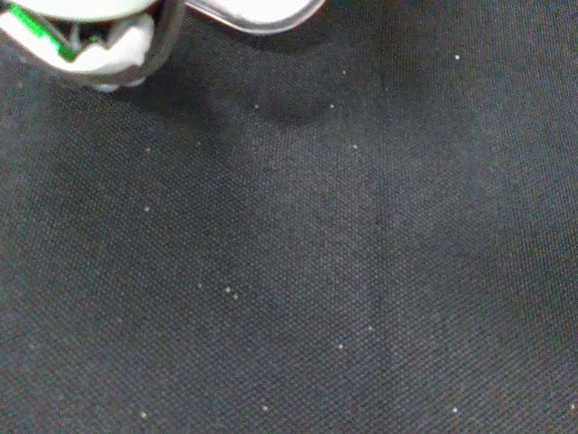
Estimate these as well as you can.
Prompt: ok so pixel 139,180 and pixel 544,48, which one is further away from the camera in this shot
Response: Pixel 544,48 is farther.

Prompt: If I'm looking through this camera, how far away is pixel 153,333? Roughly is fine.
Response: It's 91 millimetres away.

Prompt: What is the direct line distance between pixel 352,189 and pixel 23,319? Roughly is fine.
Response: I get 63 millimetres.

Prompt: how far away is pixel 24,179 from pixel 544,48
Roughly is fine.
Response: Around 120 millimetres.

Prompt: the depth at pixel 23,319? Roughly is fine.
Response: That's 90 millimetres.

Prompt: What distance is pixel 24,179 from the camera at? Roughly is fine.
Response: That's 102 millimetres.

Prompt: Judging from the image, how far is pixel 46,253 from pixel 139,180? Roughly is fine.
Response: I'd say 21 millimetres.

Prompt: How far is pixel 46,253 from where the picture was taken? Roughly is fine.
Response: I'd estimate 96 millimetres.

